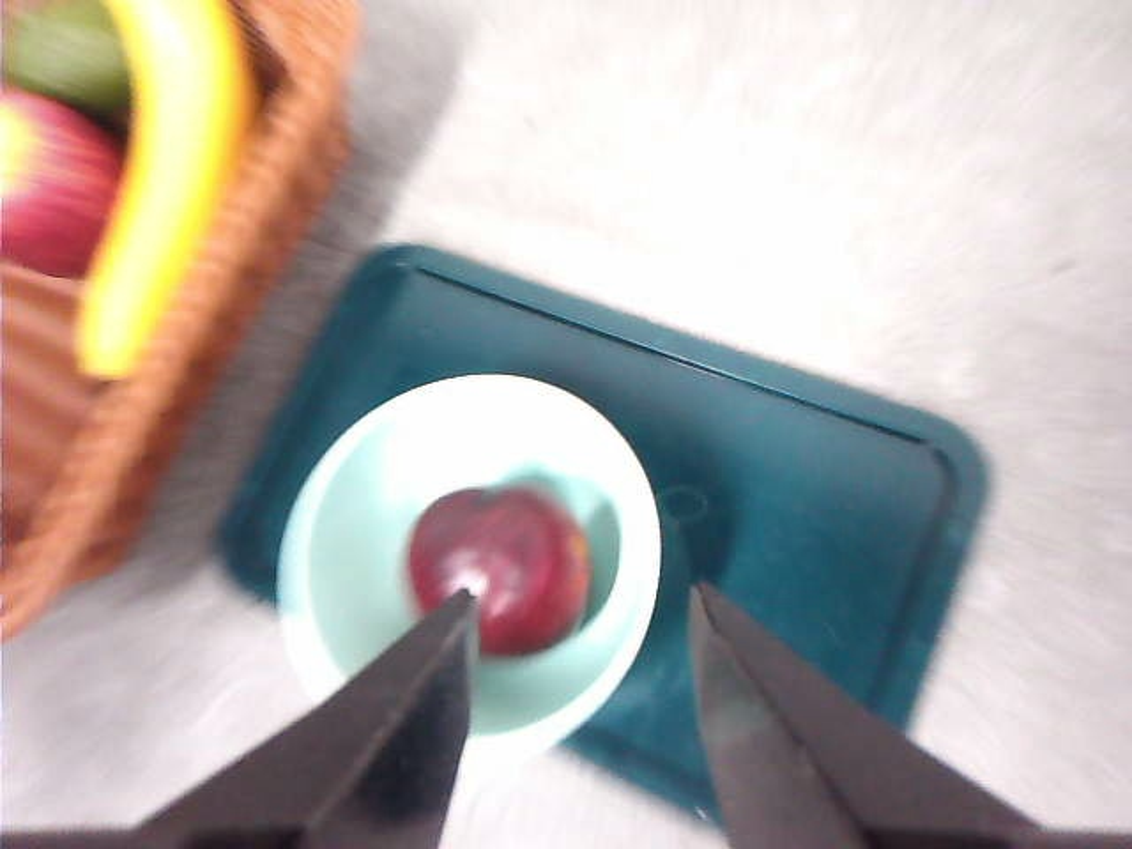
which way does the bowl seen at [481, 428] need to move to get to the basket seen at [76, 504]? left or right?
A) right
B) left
B

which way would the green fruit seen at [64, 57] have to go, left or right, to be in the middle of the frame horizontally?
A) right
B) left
A

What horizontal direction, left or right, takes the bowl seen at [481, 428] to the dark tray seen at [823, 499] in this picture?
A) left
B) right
B

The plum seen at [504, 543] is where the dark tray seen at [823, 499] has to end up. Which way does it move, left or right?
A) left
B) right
A

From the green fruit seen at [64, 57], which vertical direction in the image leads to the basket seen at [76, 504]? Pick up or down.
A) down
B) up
A

